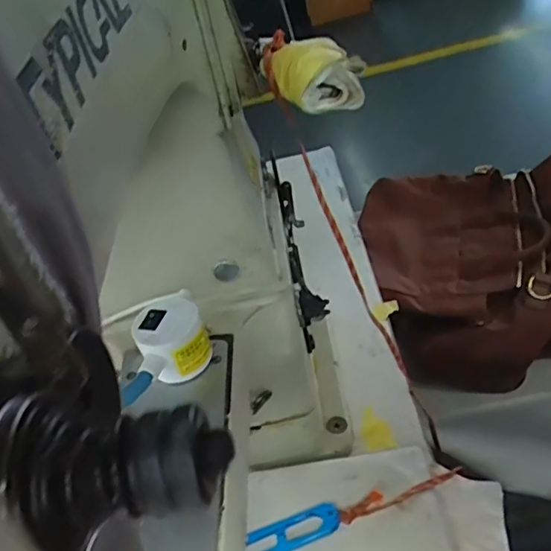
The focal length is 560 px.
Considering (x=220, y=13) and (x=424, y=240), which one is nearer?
(x=220, y=13)

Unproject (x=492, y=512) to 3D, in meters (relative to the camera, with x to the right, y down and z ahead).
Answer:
(0.151, 0.164, 0.389)

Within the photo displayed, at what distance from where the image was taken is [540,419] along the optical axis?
0.68 m

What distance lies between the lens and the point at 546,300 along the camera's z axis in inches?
24.41

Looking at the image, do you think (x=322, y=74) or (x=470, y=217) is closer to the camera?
(x=322, y=74)

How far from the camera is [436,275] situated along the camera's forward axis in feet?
2.50

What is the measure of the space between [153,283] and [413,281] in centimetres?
47.7

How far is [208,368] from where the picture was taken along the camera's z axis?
0.997ft

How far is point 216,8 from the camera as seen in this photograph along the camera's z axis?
0.891 feet

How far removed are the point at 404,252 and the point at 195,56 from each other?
57.9 cm

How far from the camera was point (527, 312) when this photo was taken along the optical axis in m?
0.62

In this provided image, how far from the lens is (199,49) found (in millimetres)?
249

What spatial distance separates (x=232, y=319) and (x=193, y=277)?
0.04m

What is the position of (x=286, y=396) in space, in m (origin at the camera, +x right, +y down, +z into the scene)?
(0.007, 0.080, 0.371)

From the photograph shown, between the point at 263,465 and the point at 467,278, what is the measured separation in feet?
1.41

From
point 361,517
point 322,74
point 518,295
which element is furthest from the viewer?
point 518,295

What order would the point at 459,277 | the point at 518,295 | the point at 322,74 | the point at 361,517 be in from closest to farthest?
the point at 322,74
the point at 361,517
the point at 518,295
the point at 459,277

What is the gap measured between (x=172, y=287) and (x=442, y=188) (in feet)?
2.05

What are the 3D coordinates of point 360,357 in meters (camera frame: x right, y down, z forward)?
(0.074, 0.072, 0.493)

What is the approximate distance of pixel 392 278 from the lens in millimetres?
732

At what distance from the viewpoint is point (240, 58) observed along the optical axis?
30.0 cm

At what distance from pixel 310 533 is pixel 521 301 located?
397 mm

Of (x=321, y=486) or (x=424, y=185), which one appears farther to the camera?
(x=424, y=185)
